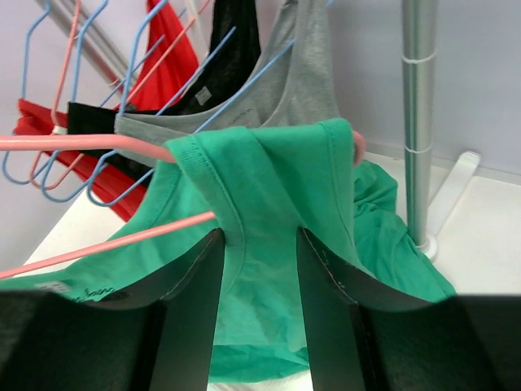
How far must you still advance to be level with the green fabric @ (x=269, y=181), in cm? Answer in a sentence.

The forward offset of the green fabric @ (x=269, y=181) from the gripper's fingertips along the gripper's axis is 1.1 centimeters.

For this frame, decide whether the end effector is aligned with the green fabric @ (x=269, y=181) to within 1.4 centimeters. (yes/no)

no

